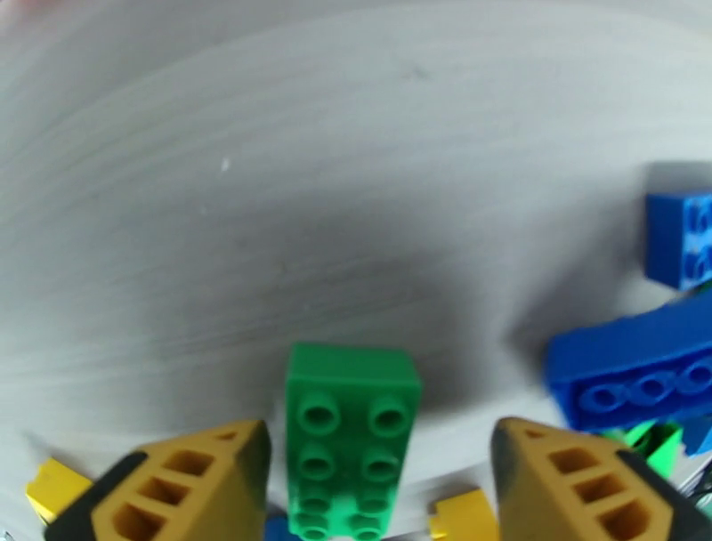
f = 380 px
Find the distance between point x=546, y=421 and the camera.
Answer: 5 in
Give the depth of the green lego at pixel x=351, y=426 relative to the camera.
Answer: 3 in
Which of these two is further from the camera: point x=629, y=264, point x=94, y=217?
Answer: point x=629, y=264
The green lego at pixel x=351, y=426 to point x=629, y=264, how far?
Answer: 4 in
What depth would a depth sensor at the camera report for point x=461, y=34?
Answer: 3 in
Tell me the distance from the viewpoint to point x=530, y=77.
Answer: 3 in
